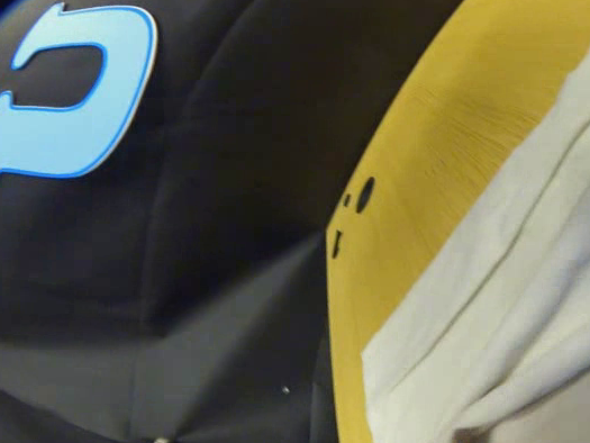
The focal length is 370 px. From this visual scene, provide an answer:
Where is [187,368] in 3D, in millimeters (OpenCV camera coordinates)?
(-195, 255, 536)

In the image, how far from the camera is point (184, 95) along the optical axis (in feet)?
1.418

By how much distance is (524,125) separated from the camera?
0.518ft

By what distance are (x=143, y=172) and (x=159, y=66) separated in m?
0.164

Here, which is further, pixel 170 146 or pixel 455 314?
pixel 170 146

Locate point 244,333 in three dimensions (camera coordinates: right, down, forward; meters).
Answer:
(-0.090, 0.199, 0.562)

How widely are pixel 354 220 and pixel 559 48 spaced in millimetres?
319

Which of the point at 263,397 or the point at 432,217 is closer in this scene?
the point at 432,217

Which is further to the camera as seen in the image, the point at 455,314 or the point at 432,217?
the point at 432,217

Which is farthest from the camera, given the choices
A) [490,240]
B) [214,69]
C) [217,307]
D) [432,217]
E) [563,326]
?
[217,307]

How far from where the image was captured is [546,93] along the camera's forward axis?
14.6 centimetres

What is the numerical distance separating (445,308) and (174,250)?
1.522ft

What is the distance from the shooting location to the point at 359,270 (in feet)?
1.160

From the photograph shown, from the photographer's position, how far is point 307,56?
0.423 m

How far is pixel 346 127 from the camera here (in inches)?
19.27

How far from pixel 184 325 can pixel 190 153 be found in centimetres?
30.9

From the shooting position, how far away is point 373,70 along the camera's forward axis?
0.440 m

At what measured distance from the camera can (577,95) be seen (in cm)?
11.2

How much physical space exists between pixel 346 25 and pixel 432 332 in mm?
424

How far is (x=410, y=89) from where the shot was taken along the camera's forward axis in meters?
0.413

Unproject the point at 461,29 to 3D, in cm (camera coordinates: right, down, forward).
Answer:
(15.2, -25.1, 31.6)

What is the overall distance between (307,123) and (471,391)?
43.7 cm

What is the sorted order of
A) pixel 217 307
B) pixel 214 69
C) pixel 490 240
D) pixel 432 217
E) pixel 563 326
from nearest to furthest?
1. pixel 563 326
2. pixel 490 240
3. pixel 432 217
4. pixel 214 69
5. pixel 217 307
